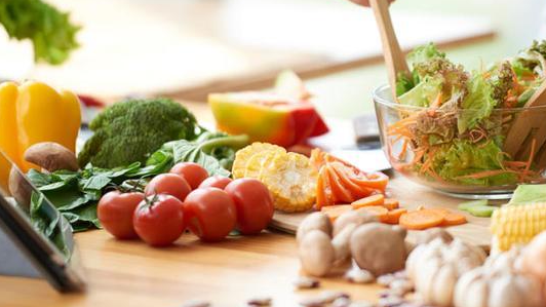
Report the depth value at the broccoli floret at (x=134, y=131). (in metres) 1.81
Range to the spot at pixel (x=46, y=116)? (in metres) 1.80
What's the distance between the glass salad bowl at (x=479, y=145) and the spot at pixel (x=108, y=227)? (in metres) 0.33
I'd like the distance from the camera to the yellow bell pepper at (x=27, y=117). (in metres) 1.79
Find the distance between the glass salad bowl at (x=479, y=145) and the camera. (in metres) 1.64
